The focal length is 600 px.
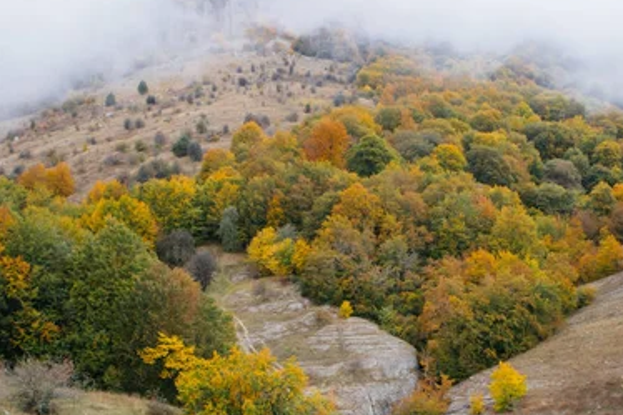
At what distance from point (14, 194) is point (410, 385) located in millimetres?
45209

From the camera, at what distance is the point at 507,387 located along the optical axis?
3618cm

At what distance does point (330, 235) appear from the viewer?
62.3 meters

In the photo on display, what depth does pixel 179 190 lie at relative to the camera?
76.0m

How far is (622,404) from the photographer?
1264 inches

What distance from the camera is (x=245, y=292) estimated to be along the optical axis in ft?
198

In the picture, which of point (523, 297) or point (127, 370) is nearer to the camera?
point (127, 370)

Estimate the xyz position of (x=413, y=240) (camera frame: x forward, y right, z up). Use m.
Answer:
(64.12, 11.08, -3.62)

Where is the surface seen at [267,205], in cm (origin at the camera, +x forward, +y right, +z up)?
(7272, -515, 11)

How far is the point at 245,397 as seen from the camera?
29759mm

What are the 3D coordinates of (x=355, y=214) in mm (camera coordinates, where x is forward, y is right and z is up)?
(65138, 4845, -773)

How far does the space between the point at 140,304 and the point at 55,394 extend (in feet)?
45.3

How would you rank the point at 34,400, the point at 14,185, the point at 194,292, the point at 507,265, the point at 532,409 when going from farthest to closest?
the point at 14,185 → the point at 507,265 → the point at 194,292 → the point at 532,409 → the point at 34,400

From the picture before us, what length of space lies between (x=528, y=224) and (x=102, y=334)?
44671 millimetres

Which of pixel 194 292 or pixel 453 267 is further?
pixel 453 267

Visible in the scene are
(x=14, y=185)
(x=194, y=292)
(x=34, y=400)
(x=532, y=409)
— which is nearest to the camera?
(x=34, y=400)

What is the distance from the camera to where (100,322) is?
42.5 meters

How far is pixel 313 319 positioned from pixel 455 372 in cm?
1389

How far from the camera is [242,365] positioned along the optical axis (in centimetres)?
3102

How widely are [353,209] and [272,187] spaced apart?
13.0 m

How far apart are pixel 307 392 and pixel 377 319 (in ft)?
57.5

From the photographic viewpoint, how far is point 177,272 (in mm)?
43089

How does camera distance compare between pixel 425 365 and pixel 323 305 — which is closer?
pixel 425 365
